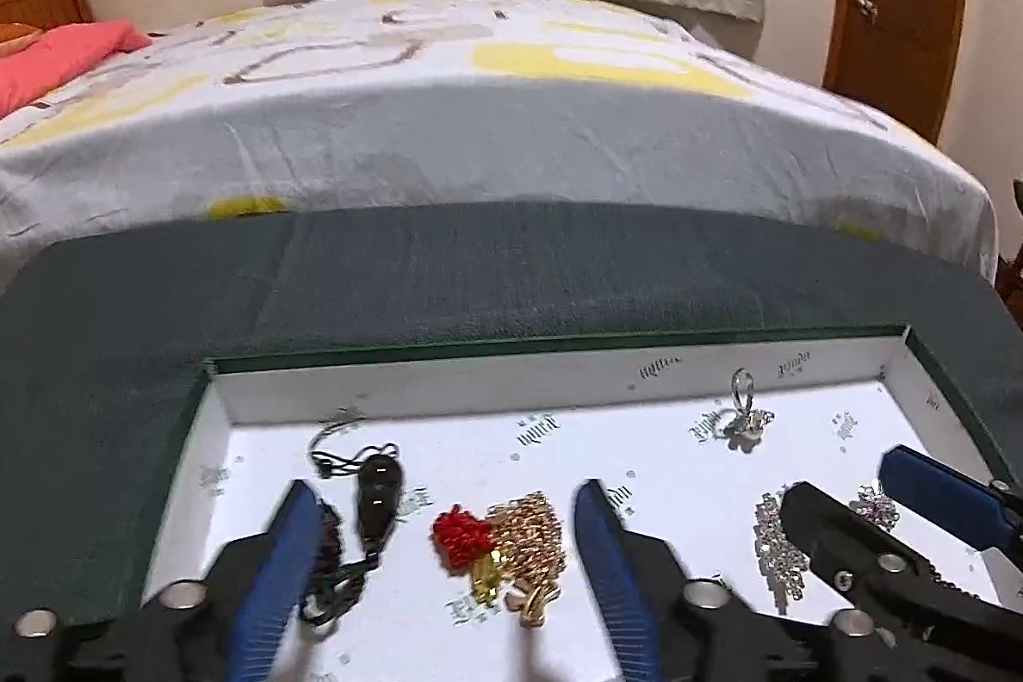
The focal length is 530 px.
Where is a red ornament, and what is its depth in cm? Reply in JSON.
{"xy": [463, 536], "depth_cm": 16.0}
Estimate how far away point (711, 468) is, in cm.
18.3
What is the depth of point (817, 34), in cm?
135.4
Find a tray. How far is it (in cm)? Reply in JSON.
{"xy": [487, 423], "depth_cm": 20.4}
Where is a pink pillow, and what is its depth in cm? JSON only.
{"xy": [61, 50], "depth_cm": 86.7}
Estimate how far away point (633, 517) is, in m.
0.171
